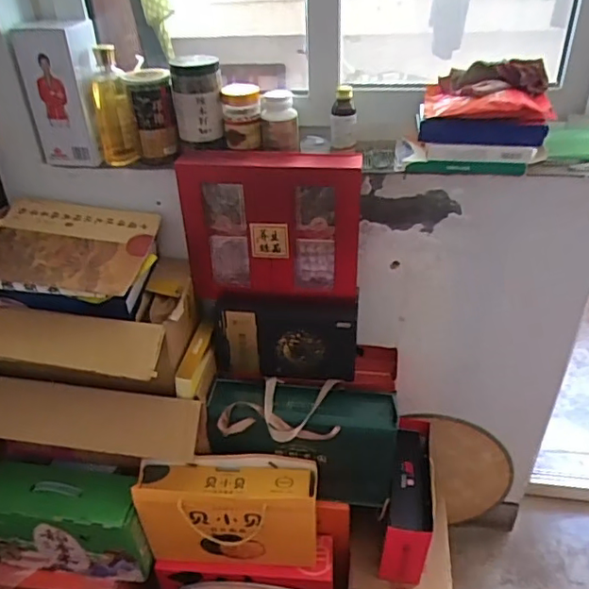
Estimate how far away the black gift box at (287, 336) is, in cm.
111.4
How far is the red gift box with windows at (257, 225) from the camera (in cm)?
102.1
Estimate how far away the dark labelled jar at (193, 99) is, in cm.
98.6
